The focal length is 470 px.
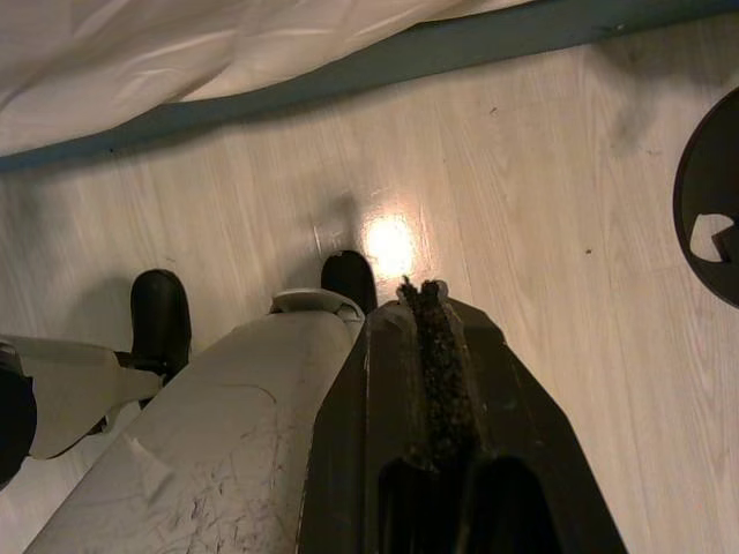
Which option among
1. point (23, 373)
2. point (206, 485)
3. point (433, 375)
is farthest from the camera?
point (23, 373)

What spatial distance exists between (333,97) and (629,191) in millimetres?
424

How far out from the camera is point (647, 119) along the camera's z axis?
2.037 ft

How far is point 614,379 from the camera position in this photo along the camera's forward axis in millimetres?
657

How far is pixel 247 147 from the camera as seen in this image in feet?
2.00

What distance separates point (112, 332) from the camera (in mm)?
629

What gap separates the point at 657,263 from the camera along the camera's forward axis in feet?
2.11

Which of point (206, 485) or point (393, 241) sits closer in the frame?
point (206, 485)

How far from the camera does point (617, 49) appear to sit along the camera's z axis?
619 millimetres

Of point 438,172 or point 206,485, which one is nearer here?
point 206,485

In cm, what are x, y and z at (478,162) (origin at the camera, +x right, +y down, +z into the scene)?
(14.6, -15.0, 62.1)

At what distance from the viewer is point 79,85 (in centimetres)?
30.8

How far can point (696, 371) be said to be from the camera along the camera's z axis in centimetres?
66.4

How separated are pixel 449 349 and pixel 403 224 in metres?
0.55

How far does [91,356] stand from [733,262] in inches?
31.29

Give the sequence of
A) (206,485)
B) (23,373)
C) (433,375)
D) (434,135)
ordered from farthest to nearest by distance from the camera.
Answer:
(434,135), (23,373), (206,485), (433,375)

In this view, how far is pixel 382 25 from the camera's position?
0.32 meters

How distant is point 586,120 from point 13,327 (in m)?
0.82

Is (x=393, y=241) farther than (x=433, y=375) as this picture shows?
Yes

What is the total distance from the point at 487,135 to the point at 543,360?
31.8 centimetres

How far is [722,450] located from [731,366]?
125 millimetres

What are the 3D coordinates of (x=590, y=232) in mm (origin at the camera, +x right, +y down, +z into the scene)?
(303, -57, 634)

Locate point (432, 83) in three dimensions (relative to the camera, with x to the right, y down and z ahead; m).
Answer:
(0.083, -0.250, 0.607)
